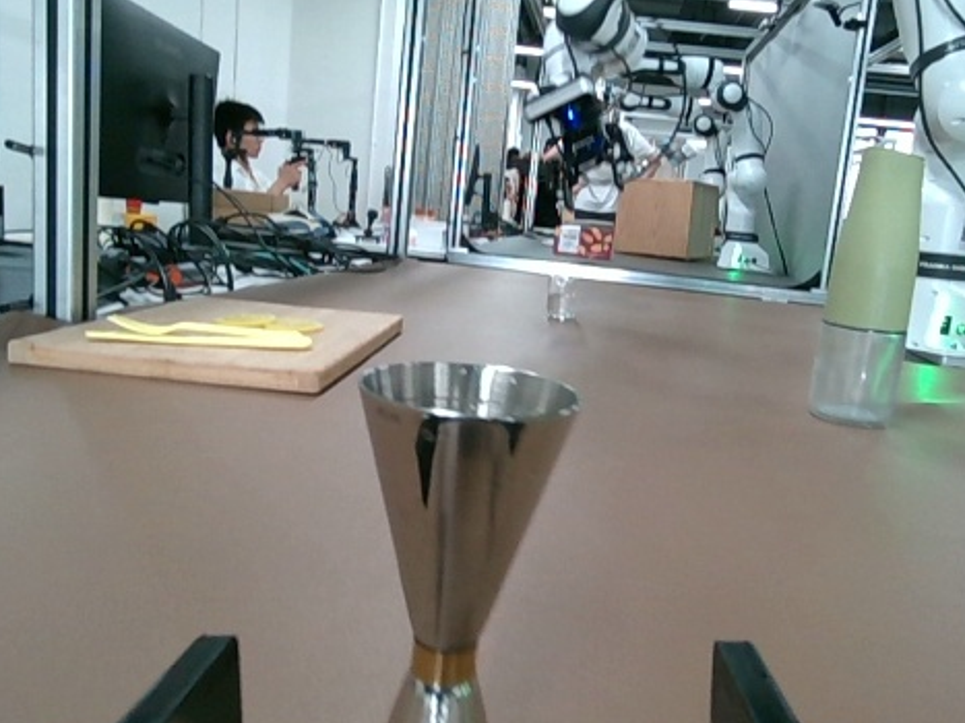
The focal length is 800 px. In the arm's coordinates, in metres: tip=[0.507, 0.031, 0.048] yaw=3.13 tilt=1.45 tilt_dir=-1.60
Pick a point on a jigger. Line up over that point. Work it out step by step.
Jigger: at (453, 529)
Spot straight below the gripper: (480, 655)
Error right in the image ≈ -0.008 m
Error up in the image ≈ -0.001 m
Image right, in the arm's axes = (cos(yaw), sin(yaw)) = (cos(3.13), sin(3.13)) = (-1.000, 0.012)
Image up, in the arm's axes = (-sin(yaw), cos(yaw)) = (-0.012, -1.000)
Move = error right * image right + error up * image up = -0.008 * (-1.000, 0.012) + (-0.001) * (-0.012, -1.000) = (0.008, 0.001) m
Goal = tip + move = (0.507, 0.031) + (0.008, 0.001) = (0.515, 0.032) m
Length of the move = sqrt(0.008^2 + 0.001^2) = 0.008 m
Lined up before moving (within 0.02 m)? 0.008 < 0.02, so yes
